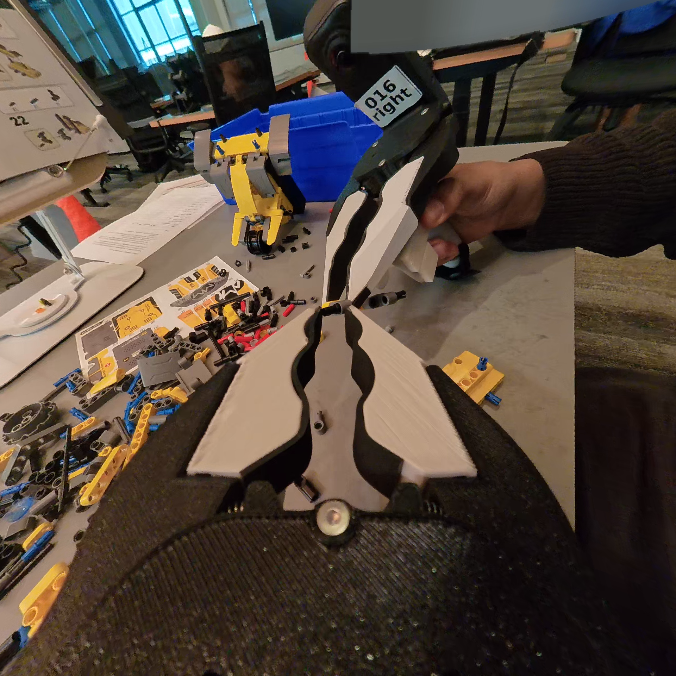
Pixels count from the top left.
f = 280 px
pixel (x=277, y=63) camera range: 488 centimeters
farther one between pixel (x=552, y=296) and pixel (x=195, y=105): pixel (x=195, y=105)
pixel (x=38, y=31) range from camera: 29 centimeters
